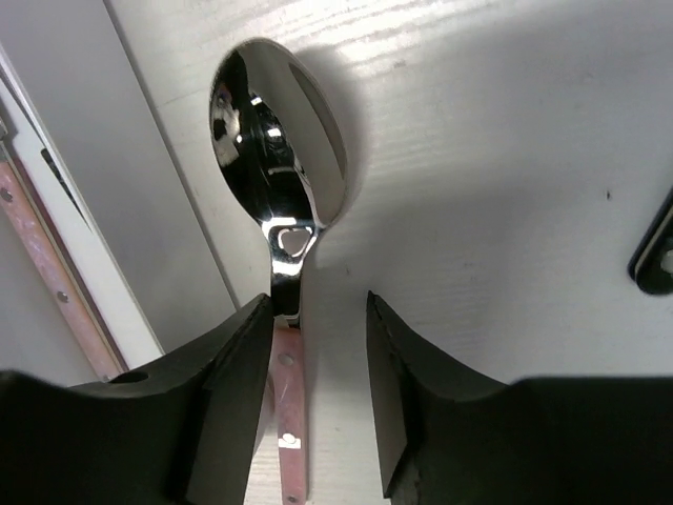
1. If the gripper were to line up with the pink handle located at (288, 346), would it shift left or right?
left
